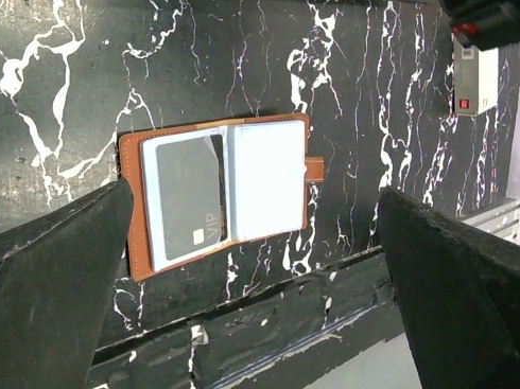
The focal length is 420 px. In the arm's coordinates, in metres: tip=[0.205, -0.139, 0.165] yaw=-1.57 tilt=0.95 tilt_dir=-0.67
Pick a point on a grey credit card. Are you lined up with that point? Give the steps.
Grey credit card: pixel (191, 163)
Going straight down, the gripper lands at: (99, 136)
Gap right in the image ≈ 0.060 m
Gap up in the image ≈ -0.026 m
Image right, in the arm's axes = (cos(yaw), sin(yaw)) = (cos(-1.57), sin(-1.57)) = (0.001, -1.000)
Image up, in the arm's axes = (-sin(yaw), cos(yaw)) = (1.000, 0.001)
Move = gap right × image right + gap up × image up = 0.060 × (0.001, -1.000) + (-0.026) × (1.000, 0.001) = (-0.026, -0.060) m
Goal = tip + move = (0.205, -0.139) + (-0.026, -0.060) = (0.179, -0.199) m
Distance to move = √((-0.026)² + (-0.060)²) = 0.065 m
Lined up (within 0.02 m)? 0.065 ≥ 0.02, so no
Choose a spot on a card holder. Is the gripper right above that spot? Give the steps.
Card holder: pixel (167, 163)
Going straight down, the gripper lands at: (99, 136)
Gap right in the image ≈ 0.041 m
Gap up in the image ≈ -0.023 m
Image right, in the arm's axes = (cos(yaw), sin(yaw)) = (cos(-1.57), sin(-1.57)) = (0.001, -1.000)
Image up, in the arm's axes = (-sin(yaw), cos(yaw)) = (1.000, 0.001)
Move = gap right × image right + gap up × image up = 0.041 × (0.001, -1.000) + (-0.023) × (1.000, 0.001) = (-0.023, -0.041) m
Goal = tip + move = (0.205, -0.139) + (-0.023, -0.041) = (0.182, -0.180) m
Distance to move = √((-0.023)² + (-0.041)²) = 0.047 m
Lined up (within 0.02 m)? 0.047 ≥ 0.02, so no
